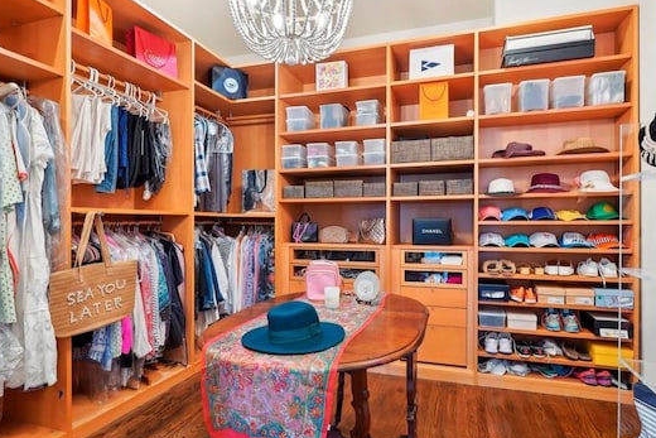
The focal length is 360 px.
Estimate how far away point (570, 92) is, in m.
2.38
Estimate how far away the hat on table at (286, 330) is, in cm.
113.7
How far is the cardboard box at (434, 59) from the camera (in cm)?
260.7
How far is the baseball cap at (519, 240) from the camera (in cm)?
246.7
